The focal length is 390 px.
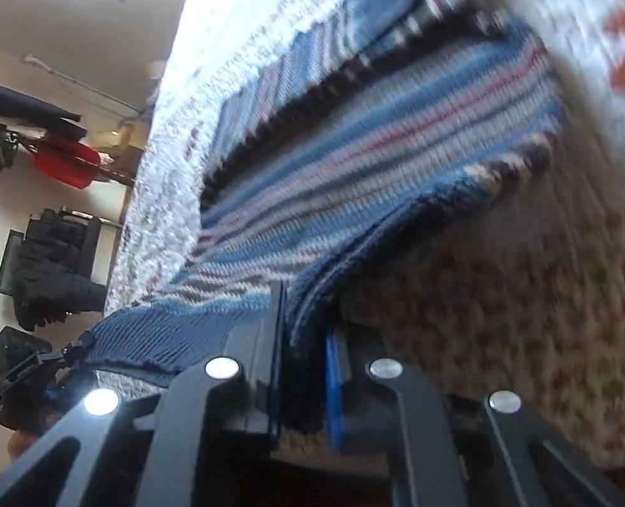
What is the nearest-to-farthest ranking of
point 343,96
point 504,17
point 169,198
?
point 504,17
point 343,96
point 169,198

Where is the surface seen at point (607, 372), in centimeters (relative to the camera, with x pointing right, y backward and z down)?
(16.4, -16.3, 7.4)

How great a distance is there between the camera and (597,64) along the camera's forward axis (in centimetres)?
17.9

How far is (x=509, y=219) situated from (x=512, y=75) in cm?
10.2

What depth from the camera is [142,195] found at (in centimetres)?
97.3

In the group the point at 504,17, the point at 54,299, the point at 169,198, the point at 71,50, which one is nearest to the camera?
the point at 504,17

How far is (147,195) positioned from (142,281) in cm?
28.4

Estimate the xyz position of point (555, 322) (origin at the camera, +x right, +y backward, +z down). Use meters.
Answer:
(0.142, -0.194, 0.045)

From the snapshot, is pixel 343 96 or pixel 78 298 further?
pixel 78 298

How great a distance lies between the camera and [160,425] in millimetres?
67

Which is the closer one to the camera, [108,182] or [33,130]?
[33,130]

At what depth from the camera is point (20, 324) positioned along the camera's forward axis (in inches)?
63.93

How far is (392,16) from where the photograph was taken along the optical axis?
333 mm

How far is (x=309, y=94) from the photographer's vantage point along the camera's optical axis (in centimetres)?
40.7

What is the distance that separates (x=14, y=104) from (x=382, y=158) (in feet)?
7.875

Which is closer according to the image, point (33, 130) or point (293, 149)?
point (293, 149)

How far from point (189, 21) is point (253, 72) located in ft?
2.980

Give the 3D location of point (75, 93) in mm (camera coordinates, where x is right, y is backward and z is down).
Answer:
(-1845, -2396, -1185)

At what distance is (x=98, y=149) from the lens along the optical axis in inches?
95.56

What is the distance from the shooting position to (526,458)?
0.190ft

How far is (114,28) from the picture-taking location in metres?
2.072

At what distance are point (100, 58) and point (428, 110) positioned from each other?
114.66 inches

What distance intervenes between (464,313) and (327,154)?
208mm
